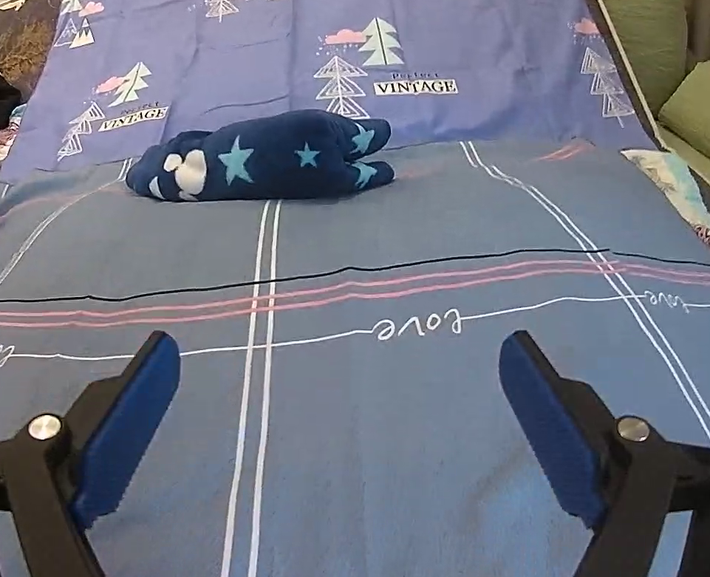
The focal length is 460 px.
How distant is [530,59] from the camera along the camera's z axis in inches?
33.25

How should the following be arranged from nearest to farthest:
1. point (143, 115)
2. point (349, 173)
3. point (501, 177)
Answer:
1. point (349, 173)
2. point (501, 177)
3. point (143, 115)

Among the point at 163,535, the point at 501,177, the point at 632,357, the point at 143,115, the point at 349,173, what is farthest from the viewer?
the point at 143,115

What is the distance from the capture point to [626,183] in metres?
0.56

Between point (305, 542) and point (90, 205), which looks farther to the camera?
point (90, 205)

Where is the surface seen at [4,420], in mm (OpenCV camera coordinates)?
(-248, 108, 246)

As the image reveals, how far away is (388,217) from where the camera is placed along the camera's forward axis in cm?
45.4

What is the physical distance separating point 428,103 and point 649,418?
2.318 feet

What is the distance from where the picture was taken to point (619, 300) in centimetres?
34.2

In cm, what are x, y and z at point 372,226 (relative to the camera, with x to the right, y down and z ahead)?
(1.7, -6.0, 43.5)

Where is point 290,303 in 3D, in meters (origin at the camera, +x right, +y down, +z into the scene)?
(-0.049, 0.012, 0.347)

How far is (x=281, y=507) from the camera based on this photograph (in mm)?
220

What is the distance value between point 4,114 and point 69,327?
98.7 cm

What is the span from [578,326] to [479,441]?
131 millimetres

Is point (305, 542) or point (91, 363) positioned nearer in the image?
point (305, 542)

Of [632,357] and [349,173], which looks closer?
[632,357]

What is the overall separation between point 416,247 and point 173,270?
219 millimetres

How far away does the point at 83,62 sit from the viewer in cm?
92.9

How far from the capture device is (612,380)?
273 mm

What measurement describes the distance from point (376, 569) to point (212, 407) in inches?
5.57

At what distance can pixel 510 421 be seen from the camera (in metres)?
0.26

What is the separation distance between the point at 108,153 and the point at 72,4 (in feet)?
2.28

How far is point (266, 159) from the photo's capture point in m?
0.49
